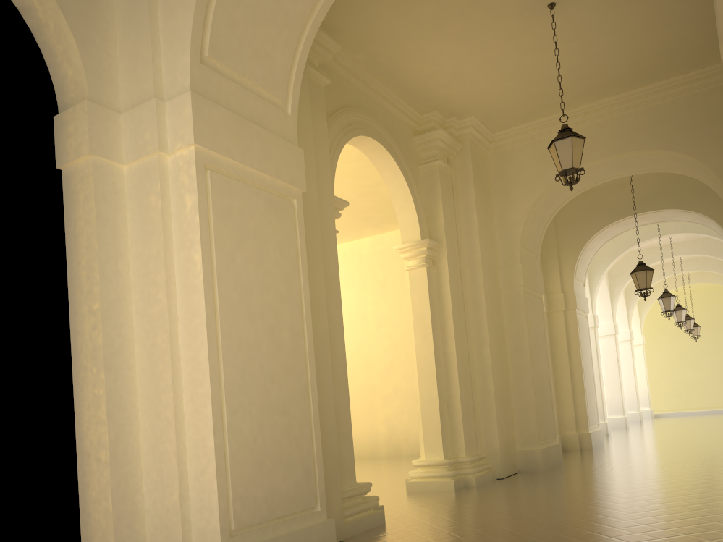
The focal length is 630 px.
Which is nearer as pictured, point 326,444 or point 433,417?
point 326,444

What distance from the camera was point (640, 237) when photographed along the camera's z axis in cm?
2056

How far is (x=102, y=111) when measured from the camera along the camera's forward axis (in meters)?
5.32

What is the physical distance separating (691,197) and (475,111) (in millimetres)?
6609

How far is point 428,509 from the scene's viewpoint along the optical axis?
8.30 m

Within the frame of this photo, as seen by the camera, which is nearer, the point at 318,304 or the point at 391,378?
the point at 318,304

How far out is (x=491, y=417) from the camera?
1120 cm

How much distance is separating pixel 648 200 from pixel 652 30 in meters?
6.60

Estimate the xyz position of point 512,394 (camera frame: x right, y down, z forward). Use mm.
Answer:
(2933, 2382, 12063)

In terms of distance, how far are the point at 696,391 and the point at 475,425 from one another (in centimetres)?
2794

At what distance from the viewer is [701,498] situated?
7.44m

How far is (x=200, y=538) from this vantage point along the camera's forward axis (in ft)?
15.1

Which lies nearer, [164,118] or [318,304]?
[164,118]

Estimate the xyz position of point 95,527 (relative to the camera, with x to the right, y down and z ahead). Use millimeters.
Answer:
(-2047, 1960, 4636)

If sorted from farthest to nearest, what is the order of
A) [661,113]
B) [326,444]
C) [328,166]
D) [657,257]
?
[657,257]
[661,113]
[328,166]
[326,444]

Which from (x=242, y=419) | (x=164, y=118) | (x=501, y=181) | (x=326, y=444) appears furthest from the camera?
(x=501, y=181)

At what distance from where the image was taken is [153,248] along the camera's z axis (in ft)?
16.8

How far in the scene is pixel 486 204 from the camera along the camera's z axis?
12583 millimetres

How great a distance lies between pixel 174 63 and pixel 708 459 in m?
11.1

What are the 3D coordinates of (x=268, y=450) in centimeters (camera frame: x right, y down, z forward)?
(-78, 149, 515)

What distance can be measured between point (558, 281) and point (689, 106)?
232 inches

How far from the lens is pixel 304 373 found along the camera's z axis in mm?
5797

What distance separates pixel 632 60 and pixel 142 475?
9.73 meters
